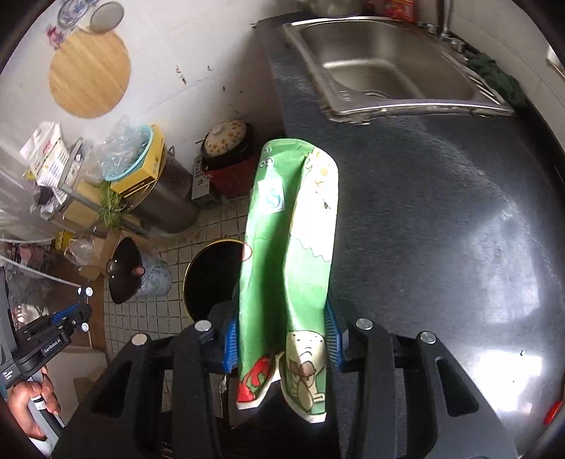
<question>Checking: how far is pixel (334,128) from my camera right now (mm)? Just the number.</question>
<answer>237</answer>
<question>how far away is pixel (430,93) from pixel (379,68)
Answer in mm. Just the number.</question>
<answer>206</answer>
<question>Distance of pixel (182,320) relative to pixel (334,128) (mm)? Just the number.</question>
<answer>1160</answer>
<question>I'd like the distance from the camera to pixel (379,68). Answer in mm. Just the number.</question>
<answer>472</answer>
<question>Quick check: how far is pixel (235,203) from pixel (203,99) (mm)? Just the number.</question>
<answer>579</answer>
